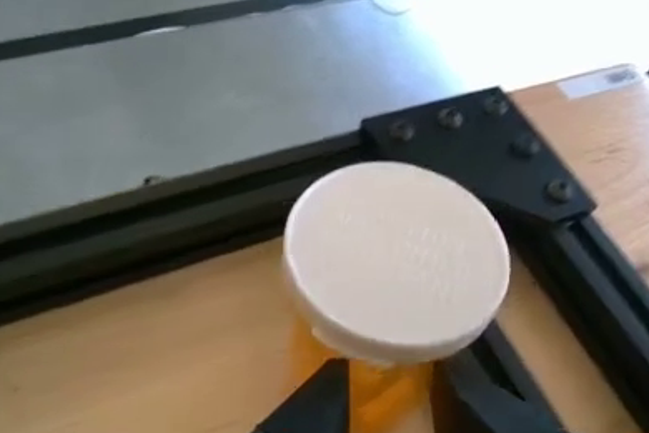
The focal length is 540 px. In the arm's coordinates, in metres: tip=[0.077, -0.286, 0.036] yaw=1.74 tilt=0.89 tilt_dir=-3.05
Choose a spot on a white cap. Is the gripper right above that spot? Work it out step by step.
White cap: pixel (396, 260)
Where the gripper would land: (396, 376)
Offset right in the image ~ -0.002 m
Offset up in the image ~ 0.016 m
Image right, in the arm's axes = (cos(yaw), sin(yaw)) = (cos(1.74), sin(1.74)) = (-0.168, 0.986)
Image up, in the arm's axes = (-sin(yaw), cos(yaw)) = (-0.986, -0.168)
Move = offset right * image right + offset up * image up = -0.002 * (-0.168, 0.986) + 0.016 * (-0.986, -0.168) = (-0.015, -0.005) m
Goal = tip + move = (0.077, -0.286) + (-0.015, -0.005) = (0.062, -0.291) m
Length of the move = sqrt((-0.015)**2 + (-0.005)**2) = 0.016 m
Lined up (within 0.02 m)? 0.016 < 0.02, so yes
